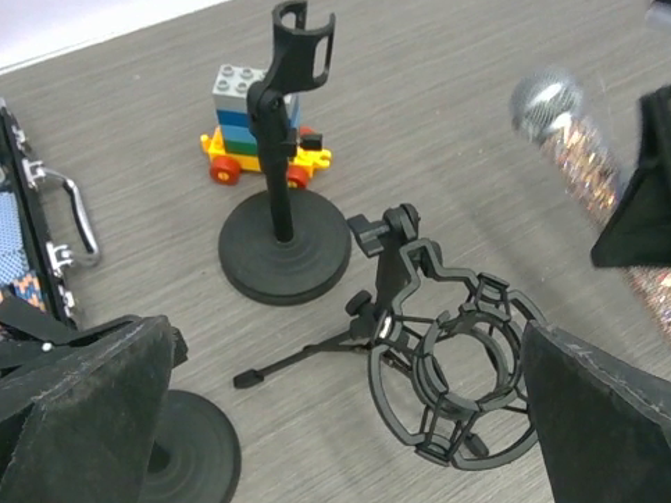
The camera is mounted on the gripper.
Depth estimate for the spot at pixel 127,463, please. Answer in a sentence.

It's roughly 12.1 cm from the lens.

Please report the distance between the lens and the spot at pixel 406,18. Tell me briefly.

68.4 cm or so.

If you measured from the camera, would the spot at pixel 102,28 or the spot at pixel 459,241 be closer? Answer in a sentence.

The spot at pixel 459,241 is in front.

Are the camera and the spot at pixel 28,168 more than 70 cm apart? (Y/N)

N

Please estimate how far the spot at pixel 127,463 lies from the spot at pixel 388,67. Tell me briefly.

~58.3 cm

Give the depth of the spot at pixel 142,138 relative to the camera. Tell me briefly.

58.8 cm from the camera.

